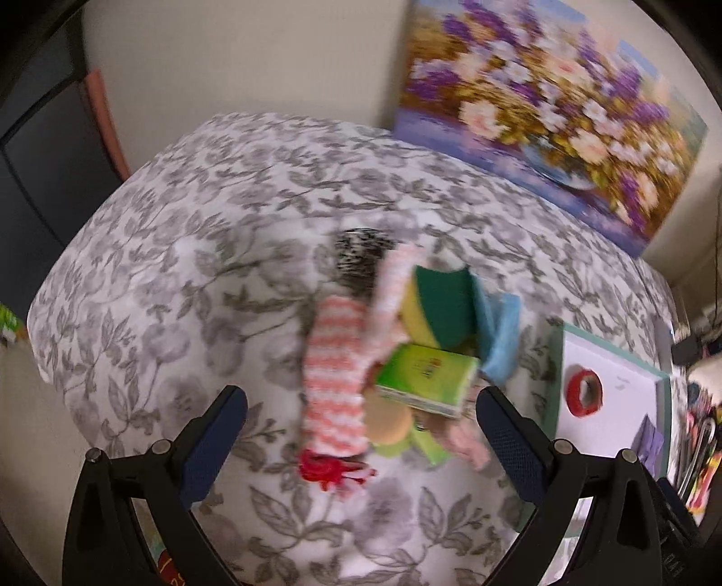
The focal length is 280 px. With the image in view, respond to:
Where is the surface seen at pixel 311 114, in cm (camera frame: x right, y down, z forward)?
(-11.0, -44.6, 51.1)

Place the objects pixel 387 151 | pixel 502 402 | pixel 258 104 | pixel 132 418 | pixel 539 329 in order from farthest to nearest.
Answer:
1. pixel 258 104
2. pixel 387 151
3. pixel 539 329
4. pixel 132 418
5. pixel 502 402

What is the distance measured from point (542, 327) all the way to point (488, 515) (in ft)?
0.718

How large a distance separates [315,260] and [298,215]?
0.266 ft

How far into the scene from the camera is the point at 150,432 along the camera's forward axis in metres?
0.199

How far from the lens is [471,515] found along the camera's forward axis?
0.185 m

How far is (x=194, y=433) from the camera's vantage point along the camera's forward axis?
0.231ft

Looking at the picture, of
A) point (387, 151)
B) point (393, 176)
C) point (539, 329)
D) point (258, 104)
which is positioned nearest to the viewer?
point (539, 329)

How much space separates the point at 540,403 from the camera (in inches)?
9.36

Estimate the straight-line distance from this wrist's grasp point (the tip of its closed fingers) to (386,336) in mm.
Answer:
84

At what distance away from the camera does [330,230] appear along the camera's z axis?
0.318 m

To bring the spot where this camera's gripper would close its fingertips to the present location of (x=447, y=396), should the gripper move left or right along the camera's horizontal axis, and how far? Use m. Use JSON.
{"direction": "right", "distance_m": 0.057}

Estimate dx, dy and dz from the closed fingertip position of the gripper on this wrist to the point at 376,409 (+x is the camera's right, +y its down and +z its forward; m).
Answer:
(0.013, 0.043, 0.076)

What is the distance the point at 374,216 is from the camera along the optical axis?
328 mm

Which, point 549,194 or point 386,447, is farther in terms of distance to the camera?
point 549,194

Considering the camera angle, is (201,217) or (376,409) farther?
(201,217)

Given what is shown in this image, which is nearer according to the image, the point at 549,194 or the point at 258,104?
the point at 549,194

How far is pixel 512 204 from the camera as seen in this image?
1.269 feet

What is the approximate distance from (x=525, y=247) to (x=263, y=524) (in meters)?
0.450

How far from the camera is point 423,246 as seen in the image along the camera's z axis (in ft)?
1.066

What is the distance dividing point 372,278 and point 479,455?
0.205 meters

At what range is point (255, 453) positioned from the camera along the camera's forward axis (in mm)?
206

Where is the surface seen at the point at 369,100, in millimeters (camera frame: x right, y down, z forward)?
(20, -434, 454)

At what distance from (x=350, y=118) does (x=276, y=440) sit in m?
0.602

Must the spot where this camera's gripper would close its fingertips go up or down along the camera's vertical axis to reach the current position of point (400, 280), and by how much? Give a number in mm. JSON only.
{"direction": "up", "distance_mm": 57}

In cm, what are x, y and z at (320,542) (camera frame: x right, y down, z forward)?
(-3.3, 19.6, 17.0)

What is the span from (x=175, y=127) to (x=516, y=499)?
120.8cm
